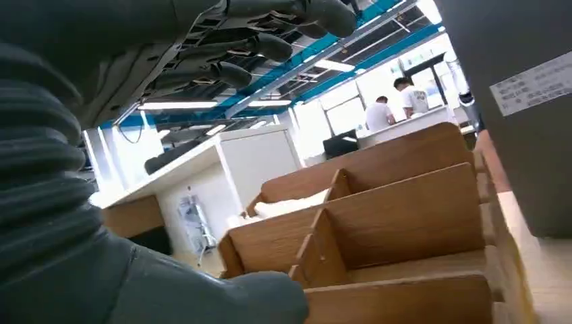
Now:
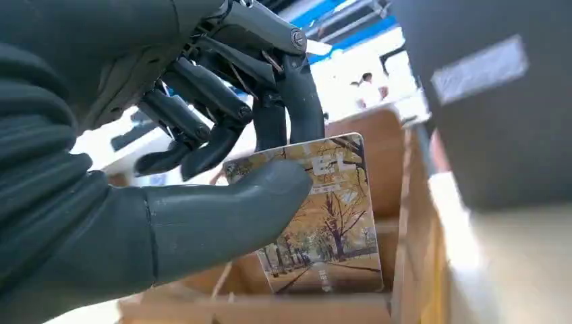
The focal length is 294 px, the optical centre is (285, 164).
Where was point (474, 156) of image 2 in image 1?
[539, 175]
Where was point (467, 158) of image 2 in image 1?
[529, 177]
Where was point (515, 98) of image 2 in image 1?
out of view
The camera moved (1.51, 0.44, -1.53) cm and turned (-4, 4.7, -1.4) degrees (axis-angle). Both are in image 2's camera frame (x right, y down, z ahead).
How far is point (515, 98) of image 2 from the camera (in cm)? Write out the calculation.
In image 1: out of view, so can't triangulate
Depth ≈ 26.0 cm
